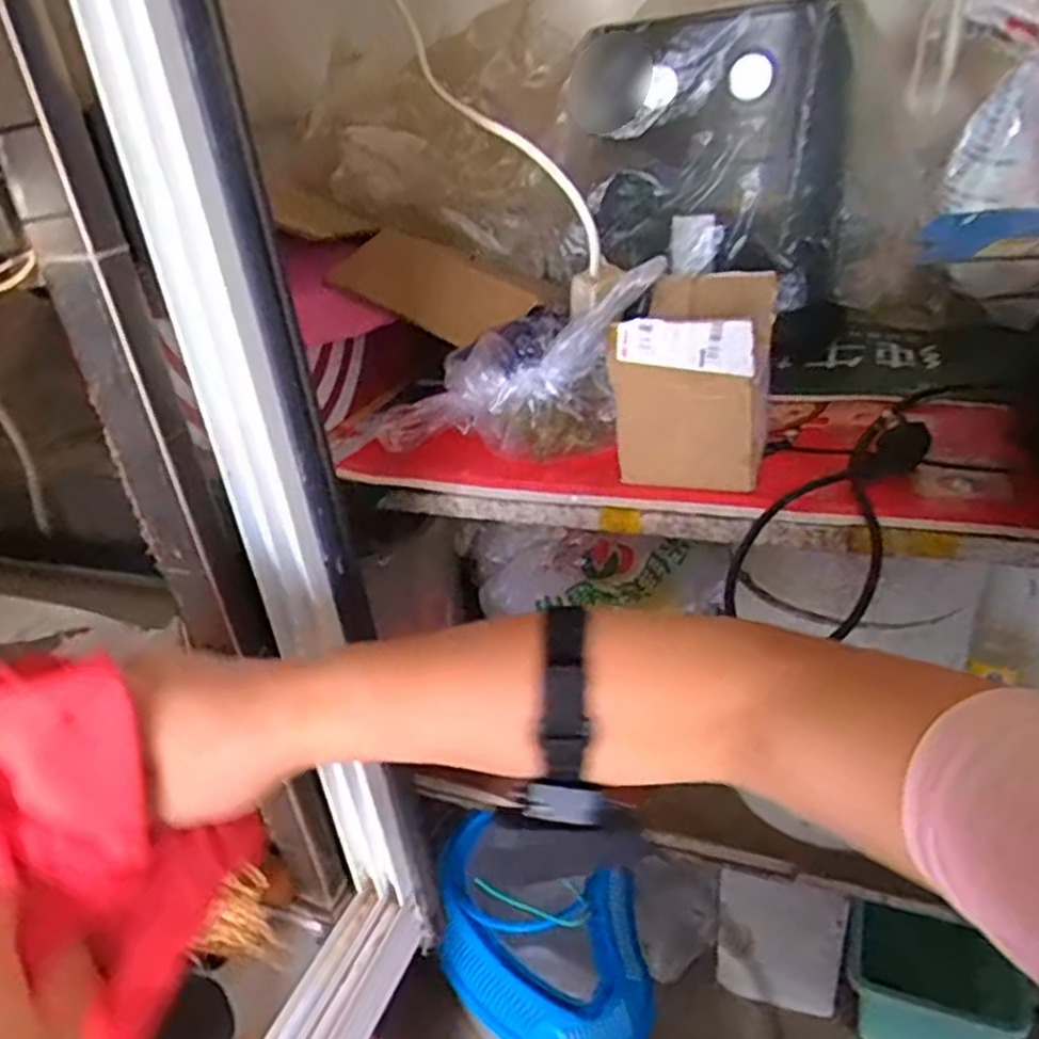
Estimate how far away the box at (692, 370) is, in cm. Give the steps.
Opposite edges: (692, 276), (692, 489)
Physical size ≈ 15.6 cm
Size in the image = 489 - 276 = 213 px
Focal length ≈ 790 px
Depth = focal length · physical size / size in the image = 790 · 15.6 / 213 = 57.9 cm
